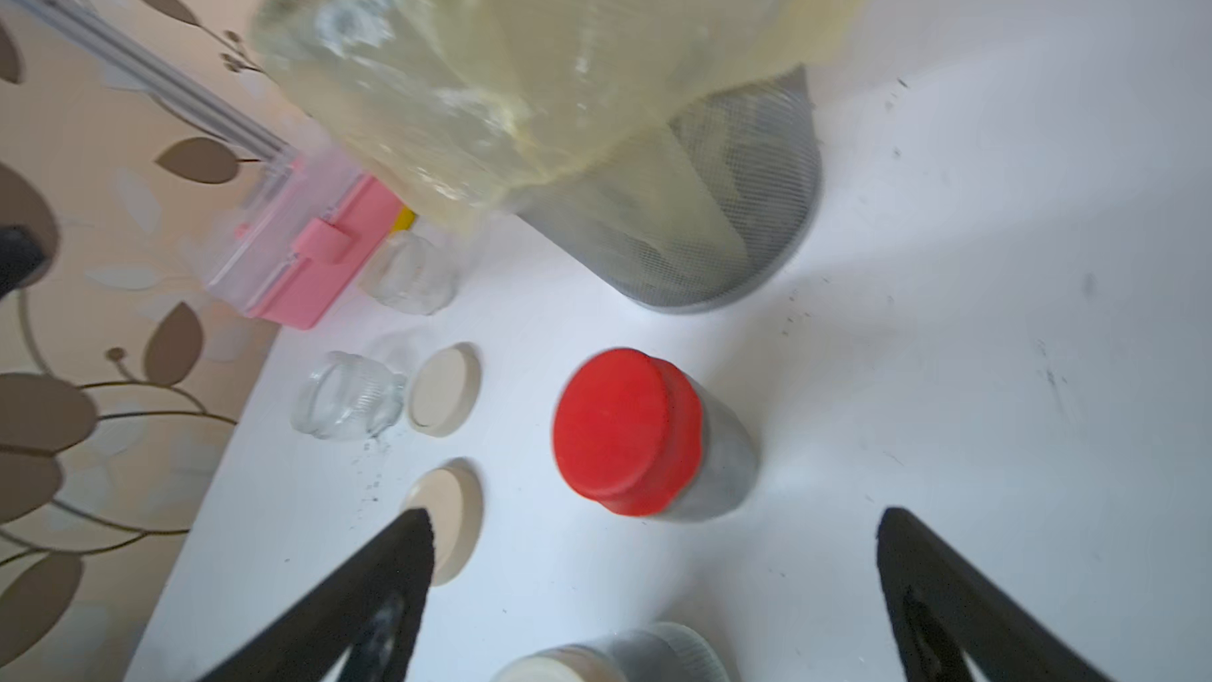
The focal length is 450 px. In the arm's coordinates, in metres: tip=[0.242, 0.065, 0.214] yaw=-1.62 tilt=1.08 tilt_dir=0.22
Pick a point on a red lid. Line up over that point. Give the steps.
Red lid: pixel (628, 416)
Where the gripper would land: (819, 564)
Error right in the picture: about -0.053 m
Error up in the picture: about 0.051 m
Picture right, in the arm's axes = (cos(yaw), sin(yaw)) = (cos(-1.62), sin(-1.62)) = (-0.049, -0.999)
Picture up, in the arm's axes = (-sin(yaw), cos(yaw)) = (0.999, -0.049)
Move = error right * picture right + error up * picture up = -0.053 * (-0.049, -0.999) + 0.051 * (0.999, -0.049) = (0.054, 0.050) m
New position = tip + move = (0.242, 0.065) + (0.054, 0.050) = (0.296, 0.115) m
Length of the move = sqrt(0.054^2 + 0.050^2) = 0.074 m
Lined up already (within 0.02 m)? 0.074 >= 0.02, so no
